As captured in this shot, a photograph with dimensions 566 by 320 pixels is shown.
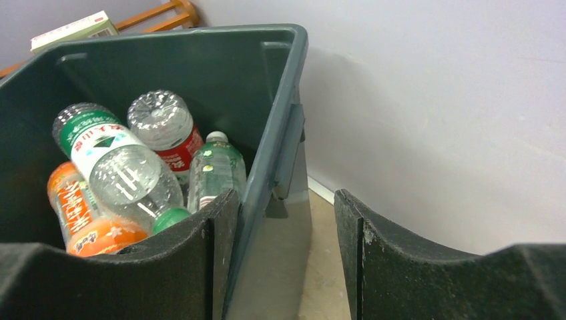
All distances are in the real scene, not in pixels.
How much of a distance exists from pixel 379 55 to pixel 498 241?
248 millimetres

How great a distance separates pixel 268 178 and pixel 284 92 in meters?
0.069

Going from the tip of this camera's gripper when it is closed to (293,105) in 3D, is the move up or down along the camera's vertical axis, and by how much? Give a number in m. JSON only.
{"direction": "up", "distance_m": 0.059}

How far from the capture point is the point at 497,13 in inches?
7.22

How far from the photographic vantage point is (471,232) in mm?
342

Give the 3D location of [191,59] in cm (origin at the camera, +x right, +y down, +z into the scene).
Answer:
(-10.5, -11.4, 31.2)

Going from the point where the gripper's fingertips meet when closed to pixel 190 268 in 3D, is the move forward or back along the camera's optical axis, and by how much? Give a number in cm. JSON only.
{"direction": "back", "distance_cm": 7.2}

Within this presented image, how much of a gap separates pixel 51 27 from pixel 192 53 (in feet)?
1.172

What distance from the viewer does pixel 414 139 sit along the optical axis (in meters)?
0.307

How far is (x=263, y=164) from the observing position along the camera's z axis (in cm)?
16.6

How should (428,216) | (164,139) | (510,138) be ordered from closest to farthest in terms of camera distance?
(510,138), (164,139), (428,216)

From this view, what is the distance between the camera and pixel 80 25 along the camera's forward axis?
42.7 cm

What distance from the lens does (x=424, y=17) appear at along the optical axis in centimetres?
21.6

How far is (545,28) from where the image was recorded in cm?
17.2

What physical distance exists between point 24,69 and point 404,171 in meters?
0.446

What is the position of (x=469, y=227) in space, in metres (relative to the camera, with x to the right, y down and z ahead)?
(0.215, 0.076, 0.339)

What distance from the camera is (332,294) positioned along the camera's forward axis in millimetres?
433

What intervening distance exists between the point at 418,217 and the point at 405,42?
9.88 inches

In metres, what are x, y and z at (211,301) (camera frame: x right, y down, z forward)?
(-0.026, 0.047, 0.099)

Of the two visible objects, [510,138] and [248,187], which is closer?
[248,187]

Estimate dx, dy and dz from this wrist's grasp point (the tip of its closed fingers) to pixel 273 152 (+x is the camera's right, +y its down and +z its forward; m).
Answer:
(-0.007, -0.023, 0.026)

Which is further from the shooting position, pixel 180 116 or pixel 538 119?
pixel 180 116

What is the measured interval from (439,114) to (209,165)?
23.0 centimetres

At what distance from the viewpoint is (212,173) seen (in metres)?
0.293

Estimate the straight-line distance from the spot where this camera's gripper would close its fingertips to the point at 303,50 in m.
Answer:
0.138

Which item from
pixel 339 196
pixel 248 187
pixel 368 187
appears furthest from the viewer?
pixel 368 187

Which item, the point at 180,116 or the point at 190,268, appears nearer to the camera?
the point at 190,268
